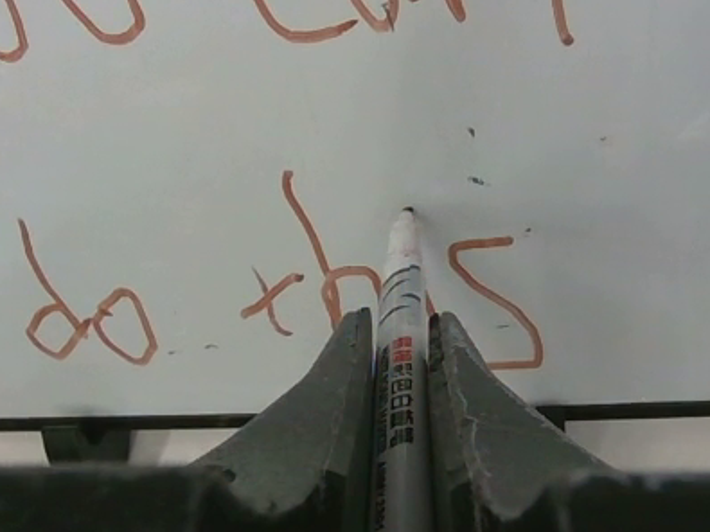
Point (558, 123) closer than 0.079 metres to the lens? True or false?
False.
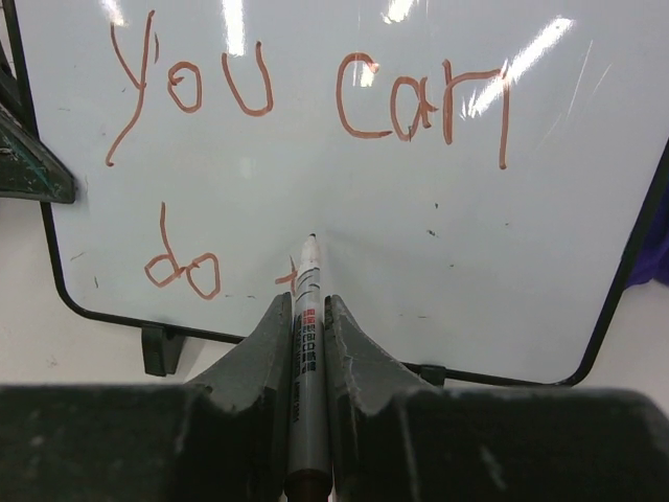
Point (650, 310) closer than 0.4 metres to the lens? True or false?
True.
